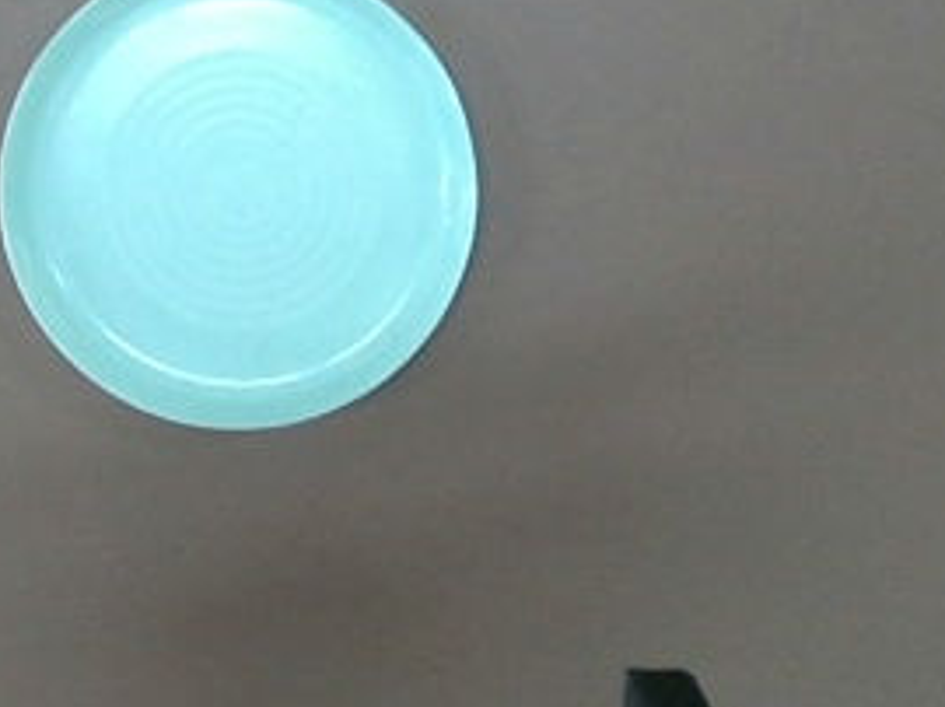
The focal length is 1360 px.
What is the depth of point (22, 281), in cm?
52.2
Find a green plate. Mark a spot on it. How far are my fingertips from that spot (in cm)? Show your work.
Where the fingertips would meet: at (223, 702), depth ≈ 16.4 cm
Green plate: at (239, 155), depth ≈ 52.6 cm
Ahead = object depth - fingertip depth = 52.6 - 16.4 = 36.2 cm
Right of the fingertips ≈ -1.6 cm
Down from the fingertips ≈ -7.6 cm
Total distance = sqrt(ahead^2 + right^2 + down^2) = sqrt(36.2^2 + (-1.6)^2 + (-7.6)^2) = 37.0 cm
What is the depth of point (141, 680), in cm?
54.8
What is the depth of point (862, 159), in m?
0.526
